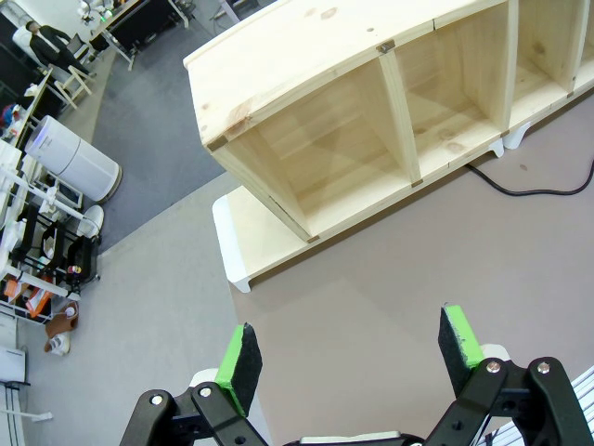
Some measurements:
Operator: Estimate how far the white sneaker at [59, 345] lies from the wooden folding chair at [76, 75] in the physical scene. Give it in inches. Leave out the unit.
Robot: 137.1
